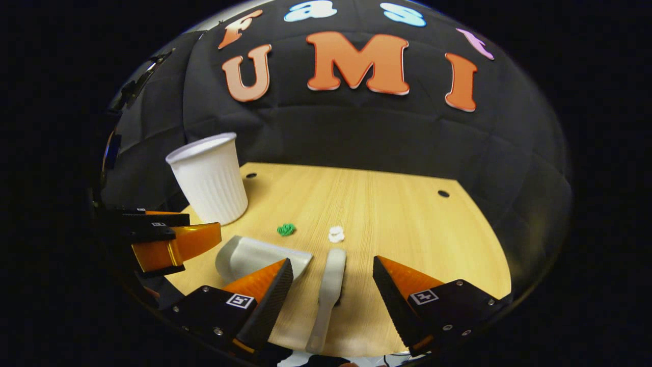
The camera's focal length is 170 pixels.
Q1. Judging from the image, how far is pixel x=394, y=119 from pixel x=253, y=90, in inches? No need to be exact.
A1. 21 inches

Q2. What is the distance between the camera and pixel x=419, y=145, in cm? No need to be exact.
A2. 50 centimetres

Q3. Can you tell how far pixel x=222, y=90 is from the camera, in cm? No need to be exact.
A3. 47 centimetres

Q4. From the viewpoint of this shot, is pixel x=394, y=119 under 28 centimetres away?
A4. nope

